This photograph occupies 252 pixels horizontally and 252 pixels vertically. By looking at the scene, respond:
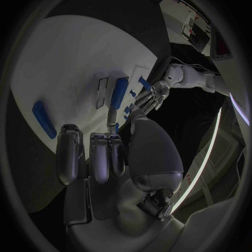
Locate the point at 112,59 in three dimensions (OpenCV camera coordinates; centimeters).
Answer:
(-2.1, -9.4, 10.4)

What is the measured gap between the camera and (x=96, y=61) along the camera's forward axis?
0.084 metres

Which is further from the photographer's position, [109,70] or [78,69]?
[109,70]

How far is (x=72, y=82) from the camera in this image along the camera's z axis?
7.5 cm

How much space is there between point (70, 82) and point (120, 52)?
9.6 cm

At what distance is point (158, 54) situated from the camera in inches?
9.48

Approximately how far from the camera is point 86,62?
0.073 m

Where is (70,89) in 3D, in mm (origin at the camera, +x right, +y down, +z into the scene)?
(-76, -41, 78)

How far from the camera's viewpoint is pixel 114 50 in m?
0.093

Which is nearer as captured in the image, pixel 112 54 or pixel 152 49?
pixel 112 54

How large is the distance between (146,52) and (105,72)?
0.146 m

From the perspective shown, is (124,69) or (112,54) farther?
(124,69)

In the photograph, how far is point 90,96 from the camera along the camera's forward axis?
0.120 m

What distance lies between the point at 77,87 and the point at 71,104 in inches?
0.99

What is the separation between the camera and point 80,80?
0.273 ft

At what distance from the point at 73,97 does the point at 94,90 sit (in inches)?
1.64

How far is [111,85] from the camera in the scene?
0.138m
